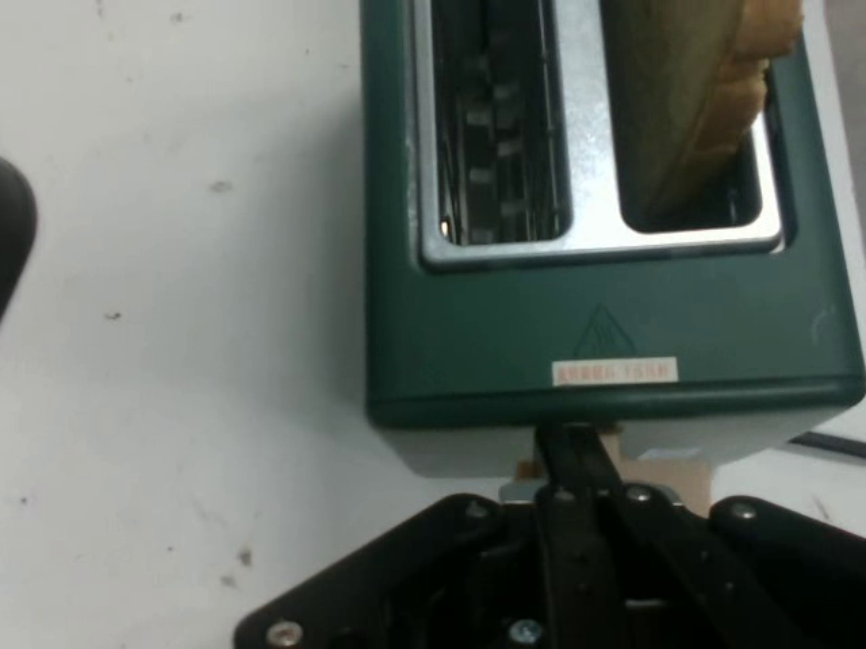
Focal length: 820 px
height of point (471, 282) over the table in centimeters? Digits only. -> 16.2
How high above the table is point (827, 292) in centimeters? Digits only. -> 16.2
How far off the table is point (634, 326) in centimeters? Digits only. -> 16.4
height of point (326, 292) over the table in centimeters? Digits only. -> 0.0
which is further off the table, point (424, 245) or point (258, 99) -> point (424, 245)
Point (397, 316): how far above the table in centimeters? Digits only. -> 16.0
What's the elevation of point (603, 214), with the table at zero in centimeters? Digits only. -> 16.3
